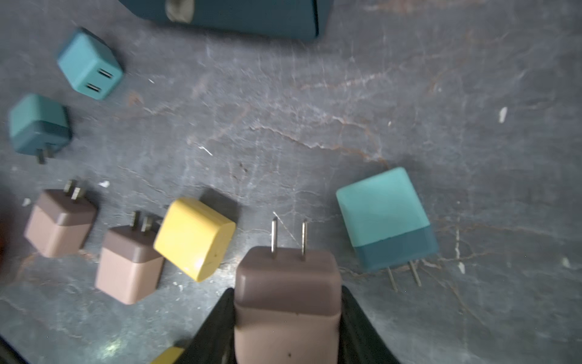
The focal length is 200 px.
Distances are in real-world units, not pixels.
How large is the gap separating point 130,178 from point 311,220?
0.573ft

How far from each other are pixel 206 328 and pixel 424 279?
0.13 metres

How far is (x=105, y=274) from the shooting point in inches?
6.22

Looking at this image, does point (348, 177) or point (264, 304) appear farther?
point (348, 177)

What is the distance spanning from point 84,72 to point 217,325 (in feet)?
0.78

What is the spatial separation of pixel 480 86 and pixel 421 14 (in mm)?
60

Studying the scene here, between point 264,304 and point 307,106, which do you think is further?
point 307,106

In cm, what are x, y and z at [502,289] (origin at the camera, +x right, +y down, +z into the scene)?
(12.5, 5.8, 11.6)

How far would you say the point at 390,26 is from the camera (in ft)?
0.47

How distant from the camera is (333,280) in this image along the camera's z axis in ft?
0.25

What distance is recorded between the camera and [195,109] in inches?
7.08

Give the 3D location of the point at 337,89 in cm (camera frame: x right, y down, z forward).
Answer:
(3.9, -6.2, 15.0)

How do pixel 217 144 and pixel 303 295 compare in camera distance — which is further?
pixel 217 144

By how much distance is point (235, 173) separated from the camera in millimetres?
165

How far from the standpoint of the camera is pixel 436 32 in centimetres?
13.6

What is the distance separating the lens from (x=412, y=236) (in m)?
0.11

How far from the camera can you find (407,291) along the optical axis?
0.13 m

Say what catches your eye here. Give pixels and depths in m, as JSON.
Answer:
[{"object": "teal plug", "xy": [386, 217], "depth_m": 0.111}, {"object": "dusty pink plug", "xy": [287, 277], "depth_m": 0.076}]
